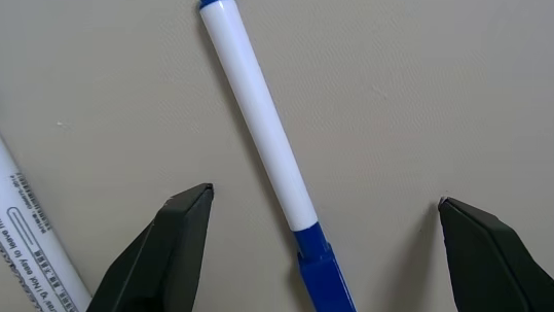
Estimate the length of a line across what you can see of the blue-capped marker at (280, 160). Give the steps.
Actual span ≈ 1.0 cm
Endpoints: (265, 167), (294, 156)
Span in pixels = √((294 - 265)² + (167 - 156)²) = 31 px
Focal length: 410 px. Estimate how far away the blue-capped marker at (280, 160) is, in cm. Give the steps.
Depth = focal length · actual span / span in pixels = 410 · 1.0 / 31 = 13.2 cm
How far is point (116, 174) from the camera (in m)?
0.142
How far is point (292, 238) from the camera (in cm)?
15.1
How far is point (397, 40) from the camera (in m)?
0.138
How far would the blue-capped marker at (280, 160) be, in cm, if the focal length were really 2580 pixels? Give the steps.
Depth = focal length · actual span / span in pixels = 2580 · 1.0 / 31 = 83.2 cm
